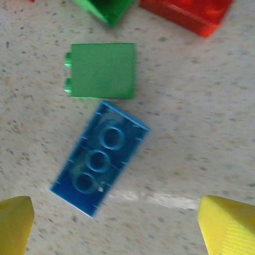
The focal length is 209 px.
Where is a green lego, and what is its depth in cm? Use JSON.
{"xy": [101, 70], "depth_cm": 12.1}
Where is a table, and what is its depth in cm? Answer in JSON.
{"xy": [218, 133], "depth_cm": 13.2}
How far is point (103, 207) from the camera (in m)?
0.15
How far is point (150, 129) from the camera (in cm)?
13.7
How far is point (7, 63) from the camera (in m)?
0.14
